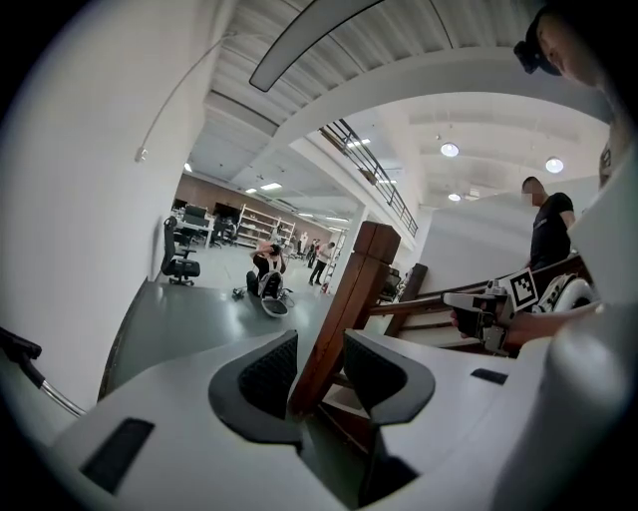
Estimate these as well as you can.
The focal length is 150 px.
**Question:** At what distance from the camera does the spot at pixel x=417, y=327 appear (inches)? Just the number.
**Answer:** 57.5

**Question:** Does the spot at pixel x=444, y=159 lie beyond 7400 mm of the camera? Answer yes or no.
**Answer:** No.

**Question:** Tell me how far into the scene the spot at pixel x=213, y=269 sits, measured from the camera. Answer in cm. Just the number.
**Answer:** 312.8

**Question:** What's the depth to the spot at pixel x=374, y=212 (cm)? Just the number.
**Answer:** 374.4

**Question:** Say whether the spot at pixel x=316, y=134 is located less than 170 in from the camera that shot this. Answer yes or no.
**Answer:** Yes.

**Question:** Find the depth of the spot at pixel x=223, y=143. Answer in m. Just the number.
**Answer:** 2.524

